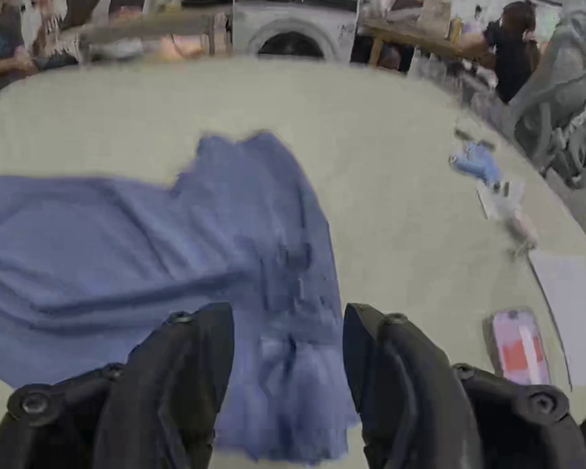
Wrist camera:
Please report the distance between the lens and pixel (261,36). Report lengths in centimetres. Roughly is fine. 99 centimetres
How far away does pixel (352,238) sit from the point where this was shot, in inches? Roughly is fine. 12 inches
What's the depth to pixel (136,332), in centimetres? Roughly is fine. 20 centimetres
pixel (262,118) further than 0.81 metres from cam No
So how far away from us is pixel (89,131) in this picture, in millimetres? 394 millimetres
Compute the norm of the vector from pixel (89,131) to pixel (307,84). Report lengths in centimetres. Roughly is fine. 55 centimetres
